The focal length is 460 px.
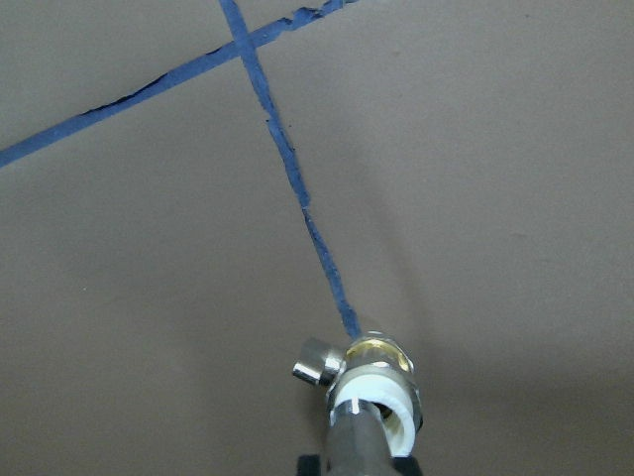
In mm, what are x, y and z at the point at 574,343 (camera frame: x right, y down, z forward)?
(146, 61, 260)

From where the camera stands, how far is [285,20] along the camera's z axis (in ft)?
0.896

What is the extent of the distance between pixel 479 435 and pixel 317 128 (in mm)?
206

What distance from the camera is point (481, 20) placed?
0.847 ft

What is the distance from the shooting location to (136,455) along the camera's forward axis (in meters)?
0.300

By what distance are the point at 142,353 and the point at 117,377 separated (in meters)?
0.024

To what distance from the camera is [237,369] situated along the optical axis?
0.288 metres

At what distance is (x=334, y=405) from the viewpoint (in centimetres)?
18.5

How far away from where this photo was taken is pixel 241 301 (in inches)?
11.25

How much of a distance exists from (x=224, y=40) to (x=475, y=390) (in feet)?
0.844

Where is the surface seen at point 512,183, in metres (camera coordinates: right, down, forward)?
(0.111, -0.030, 0.260)

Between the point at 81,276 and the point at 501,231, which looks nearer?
the point at 501,231

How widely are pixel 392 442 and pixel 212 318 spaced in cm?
14.8

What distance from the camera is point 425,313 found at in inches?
10.65

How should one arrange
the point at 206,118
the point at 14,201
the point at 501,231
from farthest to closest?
the point at 14,201
the point at 206,118
the point at 501,231

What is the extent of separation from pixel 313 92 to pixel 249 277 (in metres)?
0.118

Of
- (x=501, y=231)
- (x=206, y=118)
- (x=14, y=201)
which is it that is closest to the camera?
(x=501, y=231)

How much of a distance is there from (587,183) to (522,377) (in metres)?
0.116

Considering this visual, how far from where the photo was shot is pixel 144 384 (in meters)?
0.297

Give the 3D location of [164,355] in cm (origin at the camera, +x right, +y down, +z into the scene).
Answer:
(-9.8, 7.6, 29.4)

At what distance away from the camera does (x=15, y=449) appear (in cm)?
31.2

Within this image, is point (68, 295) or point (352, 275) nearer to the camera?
point (352, 275)

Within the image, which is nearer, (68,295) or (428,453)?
(428,453)
